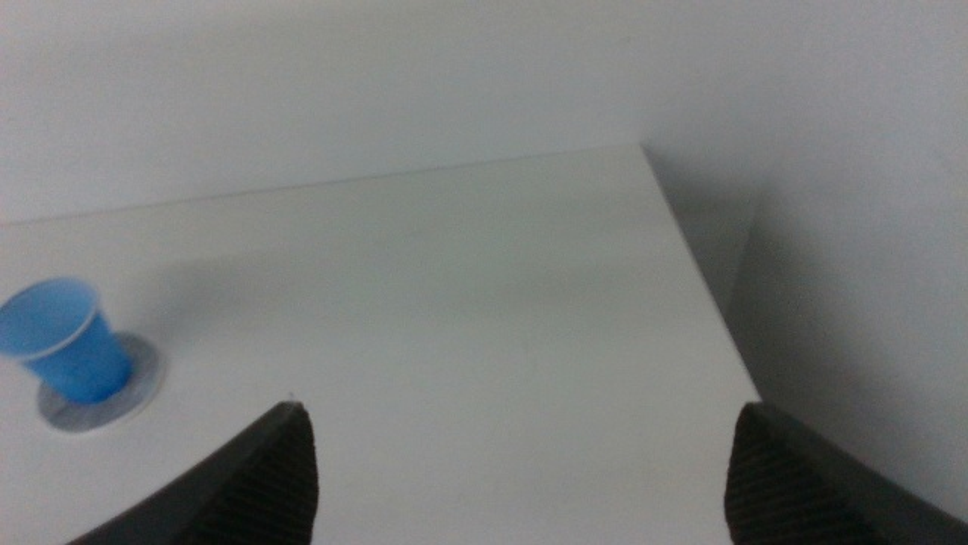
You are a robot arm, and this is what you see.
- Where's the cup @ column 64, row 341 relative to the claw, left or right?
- Left
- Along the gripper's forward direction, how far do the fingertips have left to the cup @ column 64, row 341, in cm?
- Approx. 31 cm
